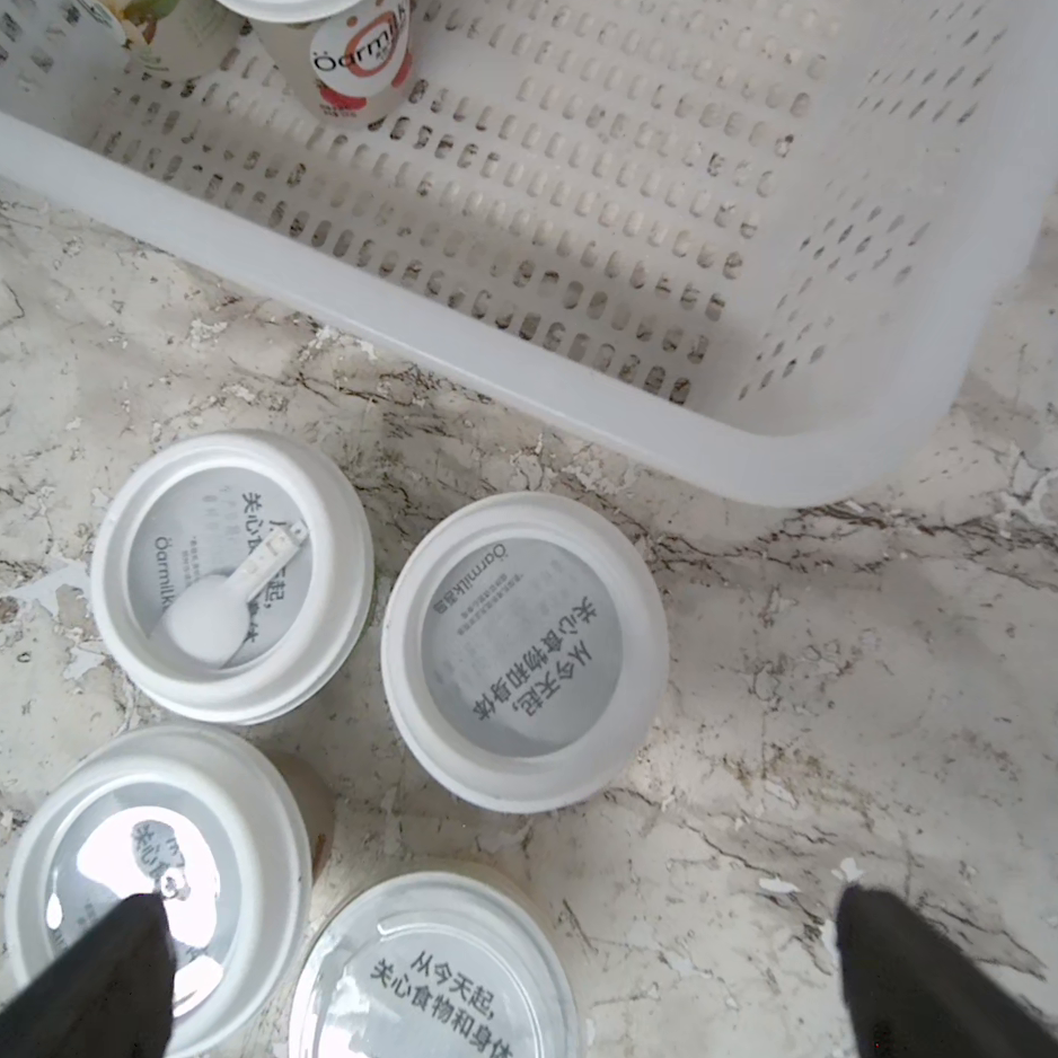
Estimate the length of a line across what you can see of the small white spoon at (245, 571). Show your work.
Actual span ≈ 3.7 cm
Edges: (186, 652), (278, 527)
Apparent span = √((278 − 186)² + (652 − 527)²) = 155 px
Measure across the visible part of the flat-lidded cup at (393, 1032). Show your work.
Actual span ≈ 7.0 cm
Edges: (288, 1032), (582, 1032)
Apparent span = 582 − 288 = 294 px
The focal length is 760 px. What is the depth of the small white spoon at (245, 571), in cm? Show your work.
Depth = focal length × actual span ÷ apparent span = 760 × 3.7 ÷ 155 = 18.1 cm
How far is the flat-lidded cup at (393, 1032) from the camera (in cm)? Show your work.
Depth = focal length × actual span ÷ apparent span = 760 × 7.0 ÷ 294 = 18.1 cm
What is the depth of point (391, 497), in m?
0.27
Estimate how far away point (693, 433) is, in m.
0.16
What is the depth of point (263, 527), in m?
0.19
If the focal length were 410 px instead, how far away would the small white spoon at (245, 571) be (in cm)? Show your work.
Depth = focal length × actual span ÷ apparent span = 410 × 3.7 ÷ 155 = 9.8 cm
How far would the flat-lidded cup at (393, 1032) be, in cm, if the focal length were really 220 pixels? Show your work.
Depth = focal length × actual span ÷ apparent span = 220 × 7.0 ÷ 294 = 5.2 cm
